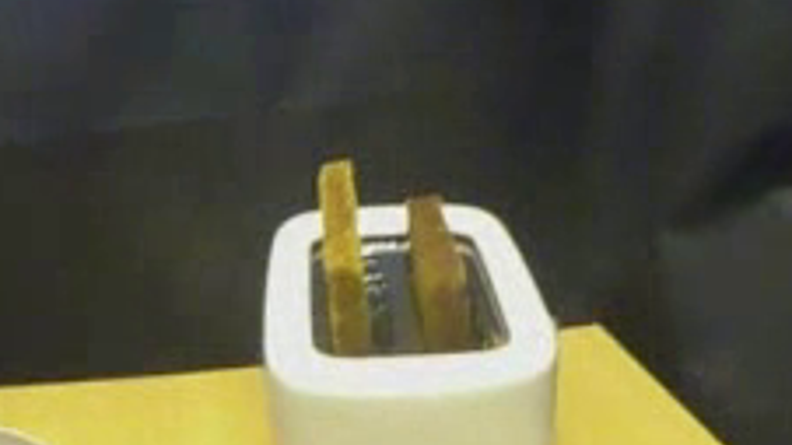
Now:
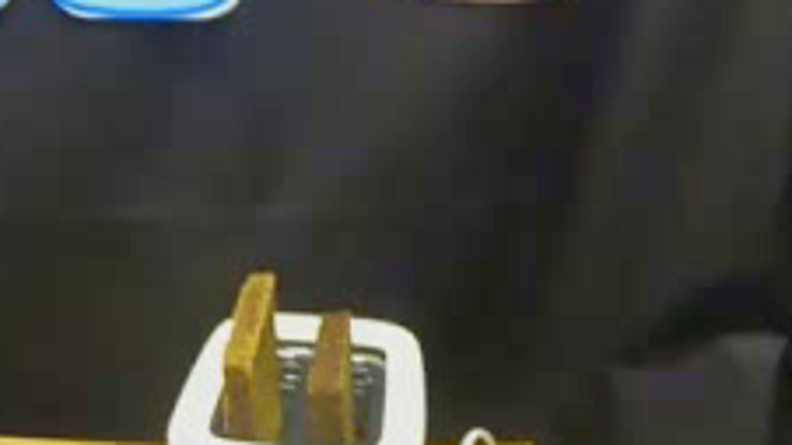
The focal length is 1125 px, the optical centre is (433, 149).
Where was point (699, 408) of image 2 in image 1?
[752, 270]
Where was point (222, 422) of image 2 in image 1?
[325, 335]
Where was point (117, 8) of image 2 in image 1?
out of view
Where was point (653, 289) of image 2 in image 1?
[694, 154]
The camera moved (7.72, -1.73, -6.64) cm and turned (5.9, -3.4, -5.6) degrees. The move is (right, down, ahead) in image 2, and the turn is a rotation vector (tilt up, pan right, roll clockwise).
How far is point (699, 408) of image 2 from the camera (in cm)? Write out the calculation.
Match in image 1: (752, 270)
Lens distortion: too large to triangulate
Depth ≈ 100.0 cm
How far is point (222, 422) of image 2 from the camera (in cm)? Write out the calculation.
Match in image 1: (325, 335)
Lens distortion: too large to triangulate
Depth ≈ 54.4 cm
